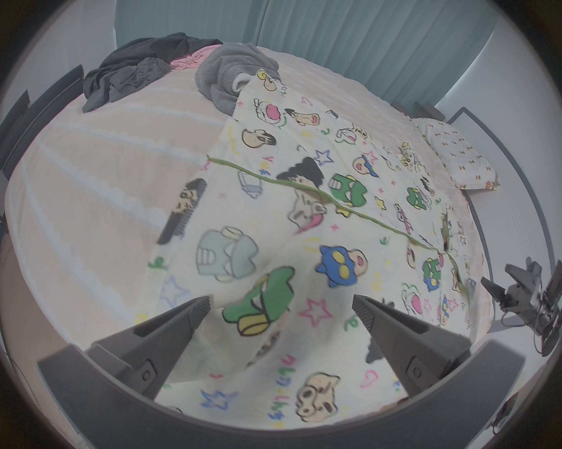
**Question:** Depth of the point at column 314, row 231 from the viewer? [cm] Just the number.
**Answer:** 13.9

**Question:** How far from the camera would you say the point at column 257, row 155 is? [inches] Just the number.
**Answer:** 6.2

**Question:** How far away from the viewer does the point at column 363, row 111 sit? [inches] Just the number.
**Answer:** 15.1

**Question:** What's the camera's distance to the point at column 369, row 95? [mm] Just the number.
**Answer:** 647

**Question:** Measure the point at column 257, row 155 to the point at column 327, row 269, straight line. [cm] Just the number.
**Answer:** 13.7

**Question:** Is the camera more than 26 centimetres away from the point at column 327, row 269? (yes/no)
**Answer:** no

